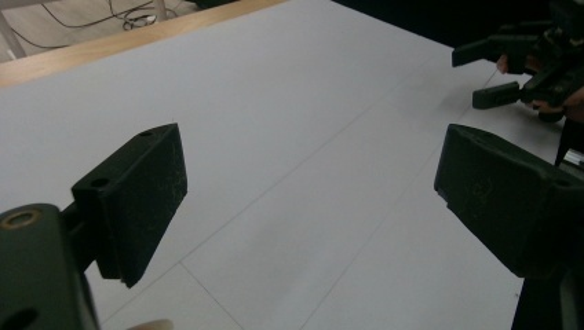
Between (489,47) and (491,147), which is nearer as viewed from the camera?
(491,147)

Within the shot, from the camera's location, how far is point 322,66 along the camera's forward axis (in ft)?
1.397

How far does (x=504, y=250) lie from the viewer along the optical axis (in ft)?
0.234

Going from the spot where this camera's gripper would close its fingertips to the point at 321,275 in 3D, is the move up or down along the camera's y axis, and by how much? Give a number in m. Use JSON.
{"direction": "down", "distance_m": 0.084}

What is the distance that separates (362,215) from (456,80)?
0.316 meters

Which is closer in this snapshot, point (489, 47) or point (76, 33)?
point (489, 47)

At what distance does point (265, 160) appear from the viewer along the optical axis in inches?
11.26

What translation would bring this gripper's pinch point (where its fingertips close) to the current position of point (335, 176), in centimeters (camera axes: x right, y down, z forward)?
(3.6, 1.6, 17.4)

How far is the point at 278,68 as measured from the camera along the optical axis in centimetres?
40.7

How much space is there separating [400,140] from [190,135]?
0.734 feet

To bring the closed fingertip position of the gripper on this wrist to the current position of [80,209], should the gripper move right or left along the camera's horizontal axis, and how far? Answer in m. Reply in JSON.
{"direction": "left", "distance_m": 0.050}

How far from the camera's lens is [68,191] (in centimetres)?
23.9

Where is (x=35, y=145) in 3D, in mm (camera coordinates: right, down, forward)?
(-234, -18, 270)

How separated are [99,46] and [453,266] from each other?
533 mm

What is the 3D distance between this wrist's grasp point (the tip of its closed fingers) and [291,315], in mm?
134

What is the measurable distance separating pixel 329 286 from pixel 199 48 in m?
0.363

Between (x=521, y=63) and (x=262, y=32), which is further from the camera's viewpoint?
(x=262, y=32)

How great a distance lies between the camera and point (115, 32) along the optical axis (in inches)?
72.10

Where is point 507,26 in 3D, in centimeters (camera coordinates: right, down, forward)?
(26.5, -17.0, 36.4)

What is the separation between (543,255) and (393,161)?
24.7cm

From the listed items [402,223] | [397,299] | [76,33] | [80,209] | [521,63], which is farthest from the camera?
[76,33]

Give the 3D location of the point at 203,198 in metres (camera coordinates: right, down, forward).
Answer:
(-0.073, 0.028, 0.247)

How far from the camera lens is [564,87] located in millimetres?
294

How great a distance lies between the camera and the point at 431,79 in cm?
43.9

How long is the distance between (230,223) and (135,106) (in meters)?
0.184

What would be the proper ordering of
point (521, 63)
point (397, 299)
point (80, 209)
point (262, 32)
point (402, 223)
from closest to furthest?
point (80, 209) < point (397, 299) < point (402, 223) < point (521, 63) < point (262, 32)

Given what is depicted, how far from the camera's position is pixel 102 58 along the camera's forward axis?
1.251 ft
